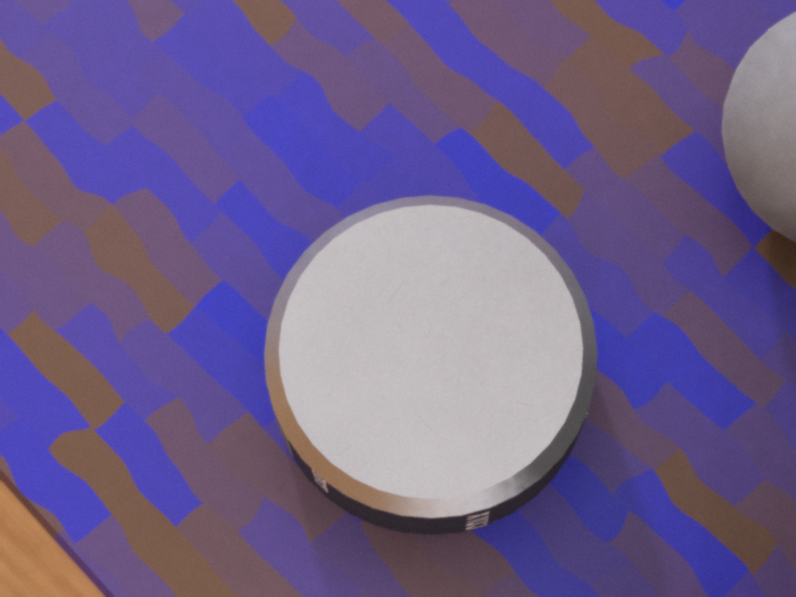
How far is the can located at <431, 364> away from the spot at pixel <607, 303>? Round it. Reply in plain English. -> 7 centimetres or so.
How far is the spot at pixel <543, 277> away from the spot at pixel <330, 326>? Round it. Reply in plain English. -> 6 centimetres or so.
How far is the spot at pixel <390, 419> away from the spot at pixel <392, 496>? Round it. Reply in plain English. -> 2 centimetres or so.
How far is the spot at pixel <436, 109> away from the spot at pixel <589, 315>? Round it. Reply in plain English. -> 9 centimetres or so.
what is distance of the can located at <431, 364> to the camera
Round it. Reply in plain English. -> Looks like 48 centimetres.
Checking: how far is the spot at pixel <607, 303> from my camera right now? Round it. Reply in plain English. -> It's 52 centimetres away.
Camera distance of the spot at pixel <392, 496>? Round it. Reply in plain English. -> 47 centimetres or so.
Range to the spot at pixel <589, 315>? Round it. Reply in plain English. -> It's roughly 49 centimetres from the lens.
